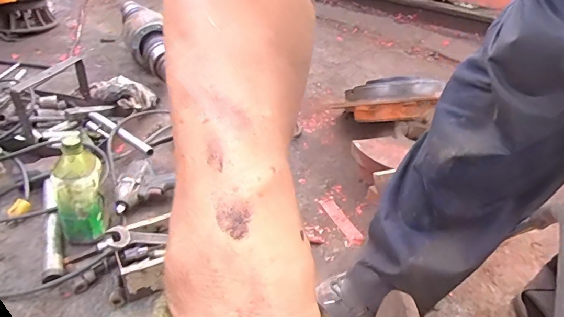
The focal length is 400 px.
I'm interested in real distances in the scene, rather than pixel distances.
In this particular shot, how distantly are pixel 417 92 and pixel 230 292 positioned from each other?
35.70 inches

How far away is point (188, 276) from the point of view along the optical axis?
16.1cm

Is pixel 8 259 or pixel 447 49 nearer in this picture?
pixel 8 259

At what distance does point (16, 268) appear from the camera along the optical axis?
28.18 inches

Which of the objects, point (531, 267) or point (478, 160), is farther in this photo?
point (531, 267)

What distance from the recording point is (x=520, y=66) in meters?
0.423

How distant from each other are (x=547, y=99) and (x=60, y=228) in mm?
795

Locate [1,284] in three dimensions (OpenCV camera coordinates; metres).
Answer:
(-0.483, 0.217, 0.694)

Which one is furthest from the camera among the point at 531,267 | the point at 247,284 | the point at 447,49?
the point at 447,49

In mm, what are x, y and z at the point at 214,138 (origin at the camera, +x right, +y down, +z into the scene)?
(-30, -9, 176)

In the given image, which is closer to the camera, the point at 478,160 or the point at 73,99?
the point at 478,160

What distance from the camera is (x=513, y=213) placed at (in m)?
0.532

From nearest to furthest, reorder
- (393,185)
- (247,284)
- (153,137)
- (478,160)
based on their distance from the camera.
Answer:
(247,284) < (478,160) < (393,185) < (153,137)

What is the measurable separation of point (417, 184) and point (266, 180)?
1.581 feet

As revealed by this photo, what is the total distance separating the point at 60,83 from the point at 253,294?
4.031ft

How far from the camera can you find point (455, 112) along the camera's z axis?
523 millimetres

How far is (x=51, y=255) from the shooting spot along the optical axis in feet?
2.336

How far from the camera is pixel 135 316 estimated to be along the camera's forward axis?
662mm

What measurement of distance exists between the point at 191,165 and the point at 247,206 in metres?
0.037

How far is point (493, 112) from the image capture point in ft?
1.581

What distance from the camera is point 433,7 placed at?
1646 mm

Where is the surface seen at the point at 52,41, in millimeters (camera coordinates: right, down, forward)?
(-843, -429, 1478)

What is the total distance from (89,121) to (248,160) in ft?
3.192
